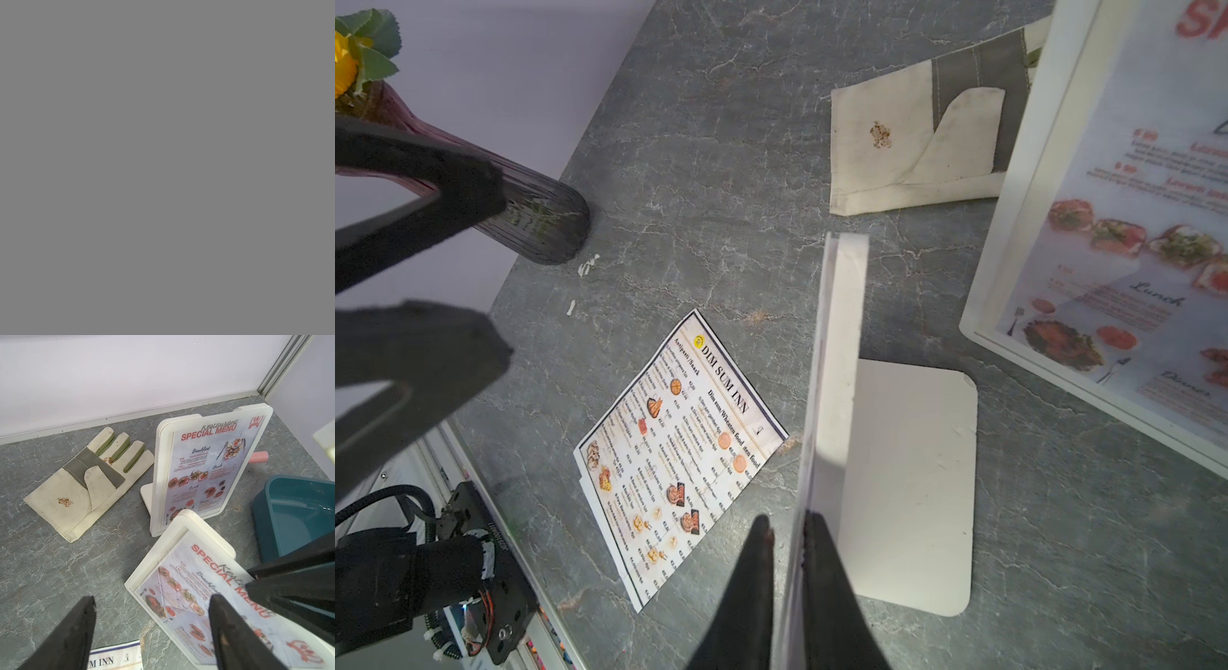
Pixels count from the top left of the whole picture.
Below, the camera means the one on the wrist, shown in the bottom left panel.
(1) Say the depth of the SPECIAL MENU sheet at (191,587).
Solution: Maybe 18.7 cm.
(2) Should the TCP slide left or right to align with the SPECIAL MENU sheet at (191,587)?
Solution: Right, judging by the image.
